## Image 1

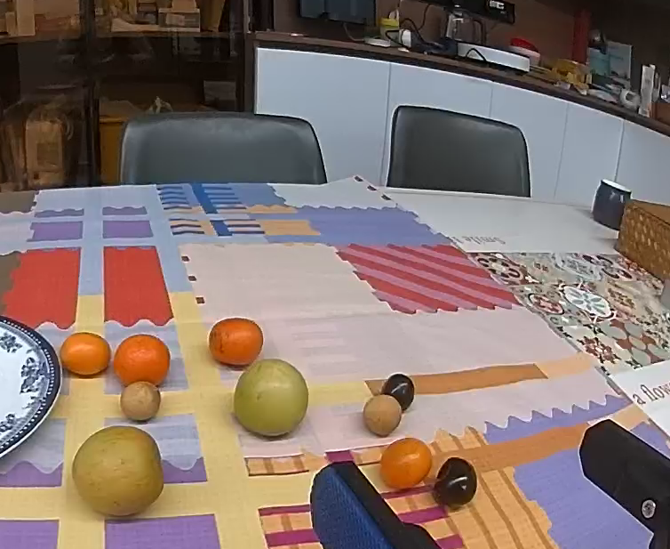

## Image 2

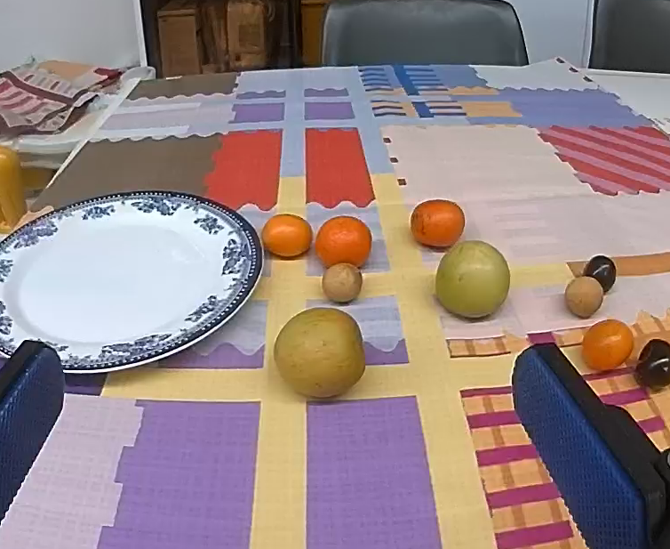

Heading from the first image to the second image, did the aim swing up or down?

Down.

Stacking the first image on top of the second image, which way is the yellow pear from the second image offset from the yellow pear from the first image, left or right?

Right.

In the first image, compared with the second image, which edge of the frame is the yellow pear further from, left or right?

Right.

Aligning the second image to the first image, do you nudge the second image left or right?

Left.

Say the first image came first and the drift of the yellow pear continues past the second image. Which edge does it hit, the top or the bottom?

The top.

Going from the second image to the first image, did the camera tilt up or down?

Up.

